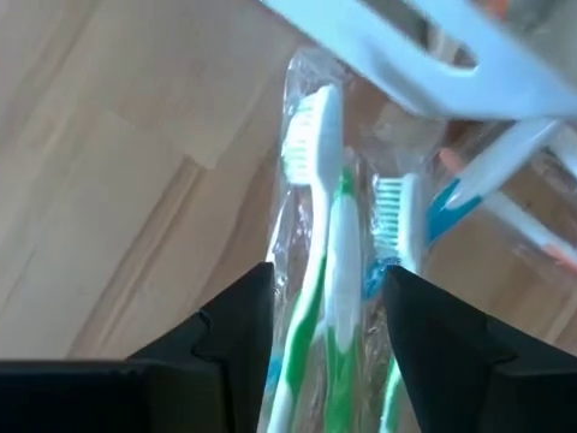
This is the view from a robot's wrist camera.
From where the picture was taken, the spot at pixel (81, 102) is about 138 mm away.
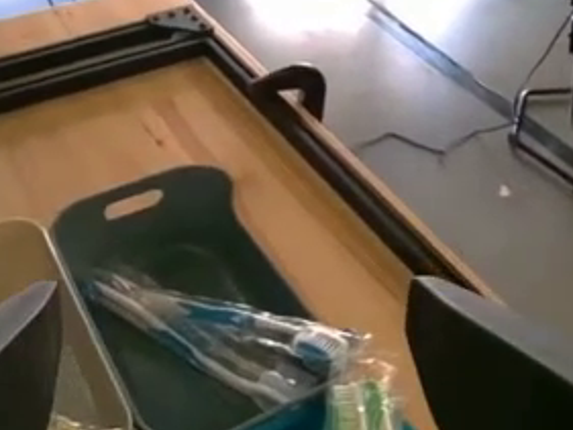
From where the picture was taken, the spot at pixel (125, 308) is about 469 mm away.
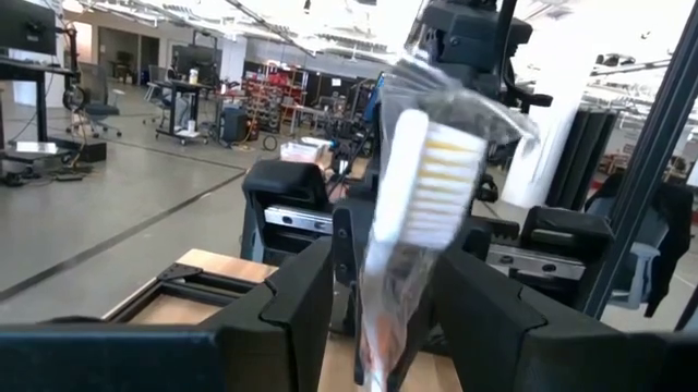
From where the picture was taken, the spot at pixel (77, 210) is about 2800 mm away.
